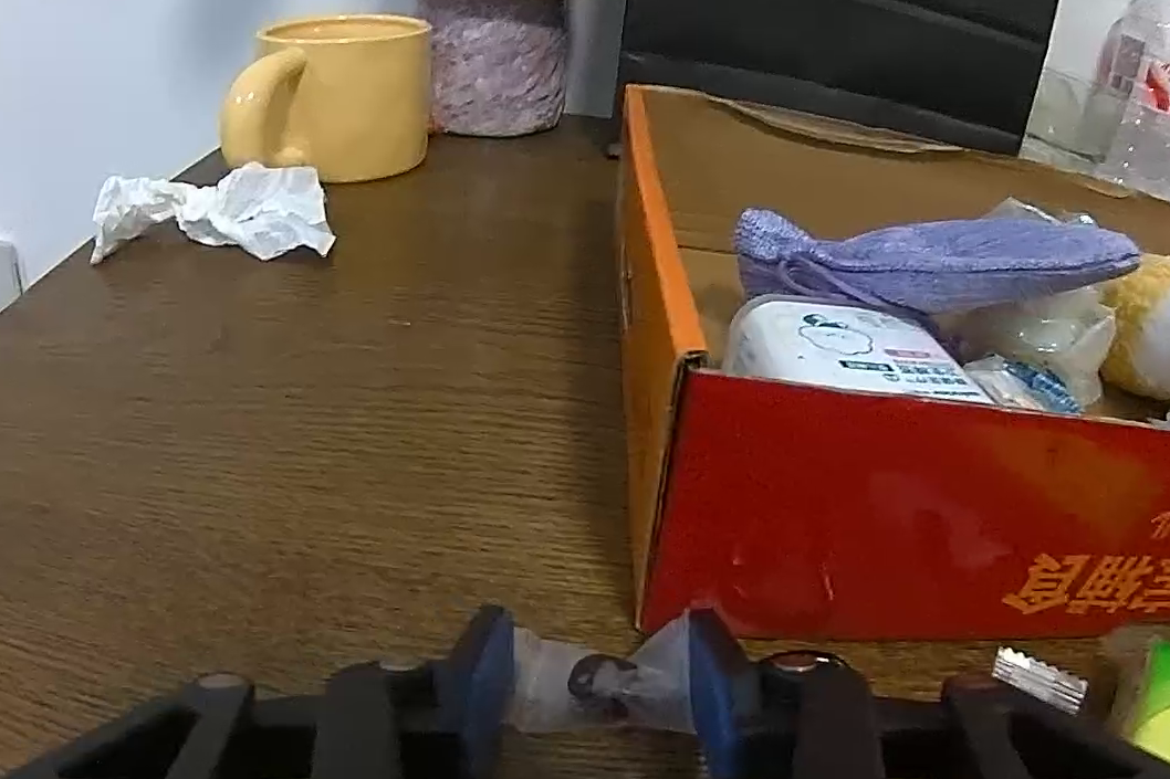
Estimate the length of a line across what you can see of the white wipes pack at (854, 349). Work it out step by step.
Actual span: about 6.6 cm
Edges: (727, 332), (956, 363)
Apparent span = sqrt((956 - 727)^2 + (363 - 332)^2) = 231 px
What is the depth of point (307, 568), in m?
0.188
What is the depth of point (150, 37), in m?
0.549
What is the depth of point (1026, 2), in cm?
39.8
